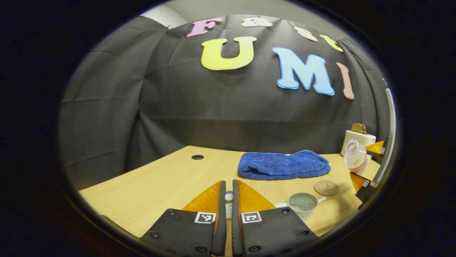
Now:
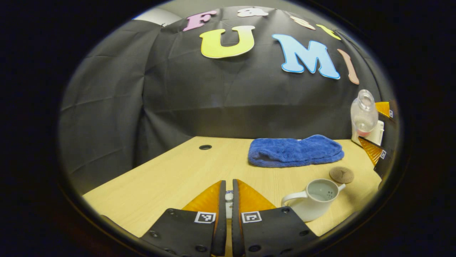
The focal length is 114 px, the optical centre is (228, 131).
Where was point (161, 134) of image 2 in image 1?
[155, 140]
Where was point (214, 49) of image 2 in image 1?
[214, 60]
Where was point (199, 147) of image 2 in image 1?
[192, 157]
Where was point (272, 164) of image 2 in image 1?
[260, 177]
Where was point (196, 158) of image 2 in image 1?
[189, 167]
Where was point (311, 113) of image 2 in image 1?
[302, 129]
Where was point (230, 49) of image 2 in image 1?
[229, 61]
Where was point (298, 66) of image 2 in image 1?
[293, 82]
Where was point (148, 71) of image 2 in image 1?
[148, 75]
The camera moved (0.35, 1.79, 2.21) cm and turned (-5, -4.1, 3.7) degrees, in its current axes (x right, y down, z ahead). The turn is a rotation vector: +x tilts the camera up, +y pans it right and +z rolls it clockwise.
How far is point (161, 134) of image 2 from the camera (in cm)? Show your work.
Same point in image 1: (155, 140)
Lens distortion: too large to triangulate
Depth by eye: about 66.6 cm
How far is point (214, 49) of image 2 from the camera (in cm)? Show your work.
Same point in image 1: (214, 60)
Lens distortion: too large to triangulate
Depth by eye: about 48.6 cm
